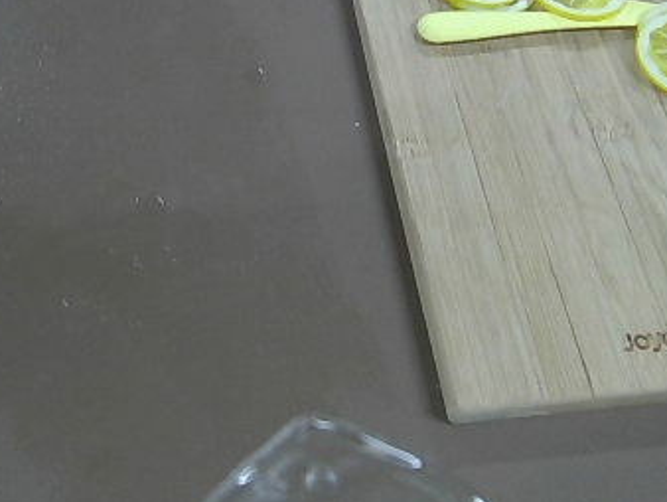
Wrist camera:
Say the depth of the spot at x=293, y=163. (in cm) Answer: About 50 centimetres.
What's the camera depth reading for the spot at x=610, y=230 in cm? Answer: About 47 centimetres.
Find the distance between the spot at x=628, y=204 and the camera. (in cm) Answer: About 48 centimetres.
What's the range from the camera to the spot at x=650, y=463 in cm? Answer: About 43 centimetres.
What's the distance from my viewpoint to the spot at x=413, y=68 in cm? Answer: About 52 centimetres.
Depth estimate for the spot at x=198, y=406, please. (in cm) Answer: About 43 centimetres.
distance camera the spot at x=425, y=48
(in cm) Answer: About 53 centimetres.
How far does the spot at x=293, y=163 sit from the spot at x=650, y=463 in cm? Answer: About 23 centimetres.
